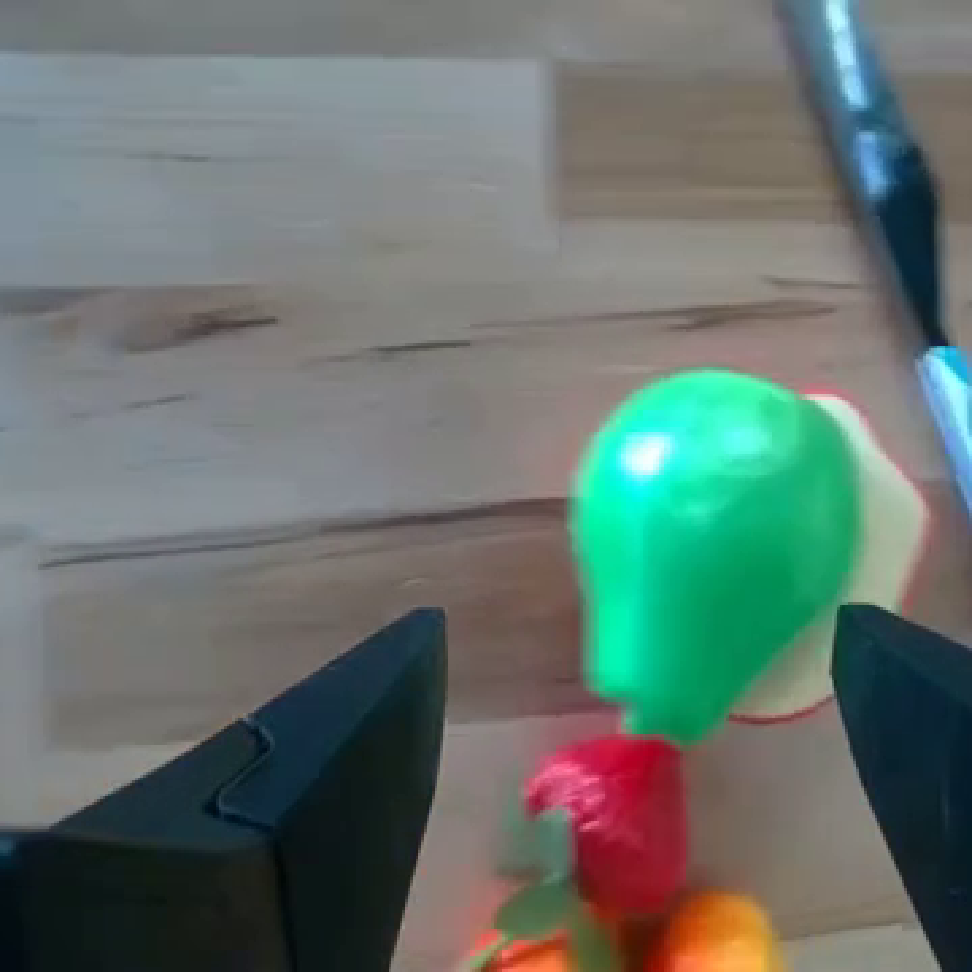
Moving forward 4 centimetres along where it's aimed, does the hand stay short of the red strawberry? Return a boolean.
false
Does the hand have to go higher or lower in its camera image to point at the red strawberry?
Down, in the camera frame.
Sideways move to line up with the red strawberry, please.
For the red strawberry: 0.5 centimetres left.
